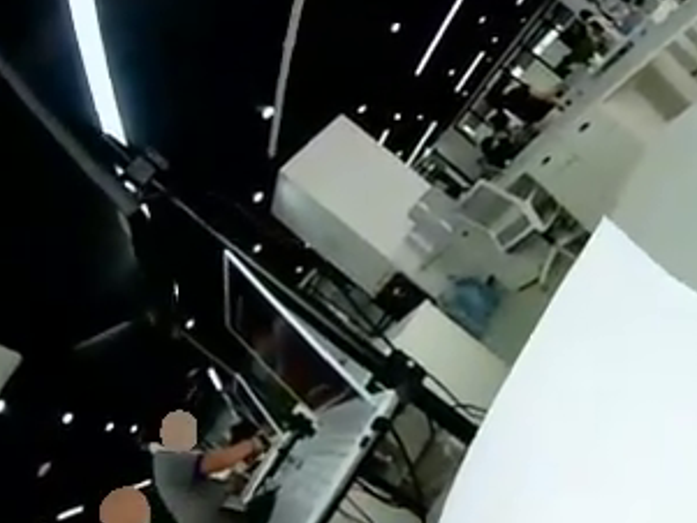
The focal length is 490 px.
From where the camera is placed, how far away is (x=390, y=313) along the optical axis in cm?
493.5

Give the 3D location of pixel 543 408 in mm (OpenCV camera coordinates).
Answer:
(208, 155, 479)

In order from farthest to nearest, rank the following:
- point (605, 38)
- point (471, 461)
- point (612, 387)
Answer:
point (605, 38) → point (471, 461) → point (612, 387)

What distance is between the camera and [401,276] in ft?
14.91

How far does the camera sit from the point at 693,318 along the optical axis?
13.41 inches

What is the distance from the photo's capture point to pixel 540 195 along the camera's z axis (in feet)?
10.25

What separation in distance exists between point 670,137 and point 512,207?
2.39 meters

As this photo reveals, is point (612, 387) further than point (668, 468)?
Yes

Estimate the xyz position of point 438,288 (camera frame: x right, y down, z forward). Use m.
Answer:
(0.813, 0.235, 4.364)

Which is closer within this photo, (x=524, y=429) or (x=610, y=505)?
(x=610, y=505)

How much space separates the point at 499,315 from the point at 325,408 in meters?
3.26

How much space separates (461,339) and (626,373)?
5.393ft

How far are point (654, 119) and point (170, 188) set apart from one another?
260.5 centimetres

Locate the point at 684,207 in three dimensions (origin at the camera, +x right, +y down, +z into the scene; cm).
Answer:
(41.0, -8.6, 50.6)

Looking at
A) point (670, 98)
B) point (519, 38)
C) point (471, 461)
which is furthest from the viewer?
point (519, 38)

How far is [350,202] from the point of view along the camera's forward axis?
15.345 ft

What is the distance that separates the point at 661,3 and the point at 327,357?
547.1 cm

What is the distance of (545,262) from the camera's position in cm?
328.0

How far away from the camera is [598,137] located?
230.0 centimetres

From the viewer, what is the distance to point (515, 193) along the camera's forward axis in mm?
3222

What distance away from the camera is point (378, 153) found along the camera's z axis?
16.233 feet

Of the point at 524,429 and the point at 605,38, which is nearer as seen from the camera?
the point at 524,429

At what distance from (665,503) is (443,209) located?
3700 millimetres
